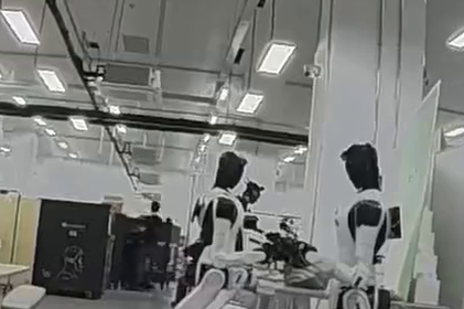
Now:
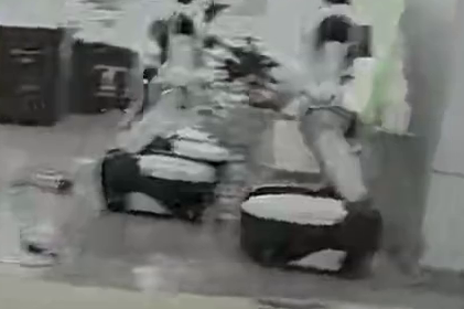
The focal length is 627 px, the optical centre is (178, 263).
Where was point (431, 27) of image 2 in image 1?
[454, 203]
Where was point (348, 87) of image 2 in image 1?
[380, 268]
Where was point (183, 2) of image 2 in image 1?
[223, 187]
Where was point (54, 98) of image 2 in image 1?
[100, 272]
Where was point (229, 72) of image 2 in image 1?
[267, 254]
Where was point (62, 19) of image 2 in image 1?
[106, 193]
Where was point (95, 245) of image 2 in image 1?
out of view
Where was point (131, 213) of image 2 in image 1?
out of view
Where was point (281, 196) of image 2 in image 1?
out of view
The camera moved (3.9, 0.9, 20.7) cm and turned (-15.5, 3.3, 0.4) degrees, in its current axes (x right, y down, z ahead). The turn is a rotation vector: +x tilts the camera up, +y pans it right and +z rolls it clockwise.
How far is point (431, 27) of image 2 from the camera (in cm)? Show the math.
In image 1: (454, 203)
Lens distortion: too large to triangulate
Estimated depth ~ 306.5 cm
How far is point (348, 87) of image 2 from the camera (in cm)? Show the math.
In image 1: (380, 268)
Lens distortion: too large to triangulate
Estimated depth ~ 290.5 cm
